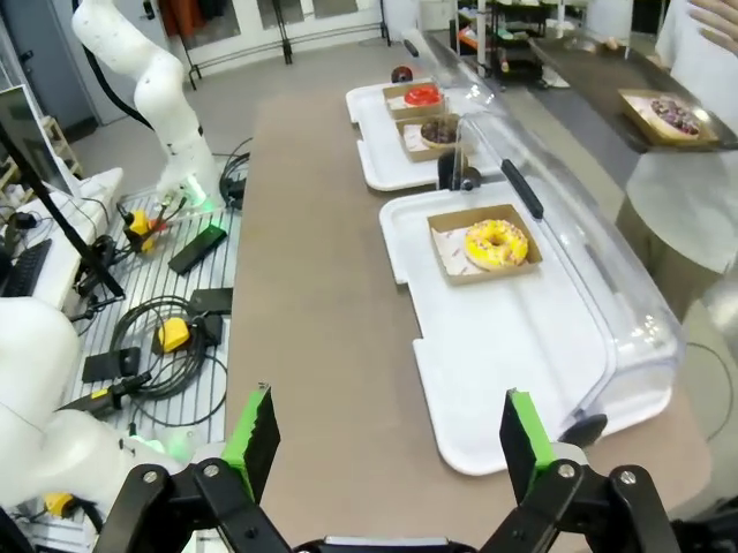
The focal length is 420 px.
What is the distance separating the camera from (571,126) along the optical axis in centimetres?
246.5

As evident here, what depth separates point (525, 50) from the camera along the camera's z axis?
9.193 ft

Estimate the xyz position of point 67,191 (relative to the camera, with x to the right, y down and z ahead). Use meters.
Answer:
(-0.805, -0.246, 0.869)

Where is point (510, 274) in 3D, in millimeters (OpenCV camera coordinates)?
(195, -16, 582)

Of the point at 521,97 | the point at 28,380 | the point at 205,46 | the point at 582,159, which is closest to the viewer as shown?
the point at 28,380

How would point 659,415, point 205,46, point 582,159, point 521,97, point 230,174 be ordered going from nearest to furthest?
1. point 659,415
2. point 230,174
3. point 582,159
4. point 521,97
5. point 205,46

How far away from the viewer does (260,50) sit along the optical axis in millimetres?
3751

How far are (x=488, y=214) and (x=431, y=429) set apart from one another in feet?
1.17

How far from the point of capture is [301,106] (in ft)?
3.41

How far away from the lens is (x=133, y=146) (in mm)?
3111

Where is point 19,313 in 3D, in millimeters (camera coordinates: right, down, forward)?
(-376, 30, 326)

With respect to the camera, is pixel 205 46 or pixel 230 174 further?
pixel 205 46

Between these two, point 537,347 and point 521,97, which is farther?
point 521,97

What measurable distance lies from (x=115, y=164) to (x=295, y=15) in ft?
7.42

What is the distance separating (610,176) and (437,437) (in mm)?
2245

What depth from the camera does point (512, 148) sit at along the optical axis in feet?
1.61

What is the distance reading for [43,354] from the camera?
337 millimetres

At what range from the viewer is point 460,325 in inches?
21.41

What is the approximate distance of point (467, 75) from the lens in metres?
0.72

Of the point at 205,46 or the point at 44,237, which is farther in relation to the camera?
the point at 205,46

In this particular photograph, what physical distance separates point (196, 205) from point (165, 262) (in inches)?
7.09

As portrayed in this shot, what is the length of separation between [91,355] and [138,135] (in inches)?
130.86

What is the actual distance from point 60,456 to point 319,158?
2.375 feet
